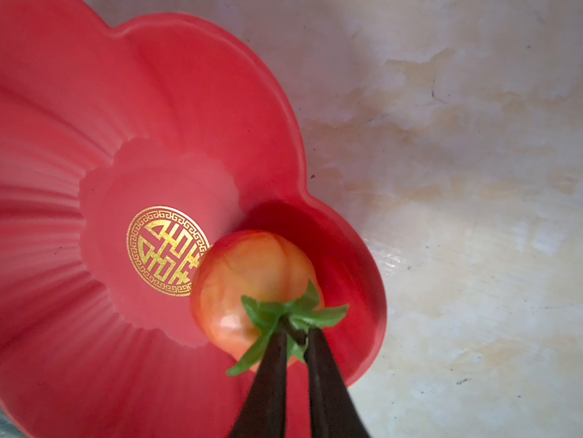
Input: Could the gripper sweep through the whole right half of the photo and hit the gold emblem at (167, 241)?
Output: no
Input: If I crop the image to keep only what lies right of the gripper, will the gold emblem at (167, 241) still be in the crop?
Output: no
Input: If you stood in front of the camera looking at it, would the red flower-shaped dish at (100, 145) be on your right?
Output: yes
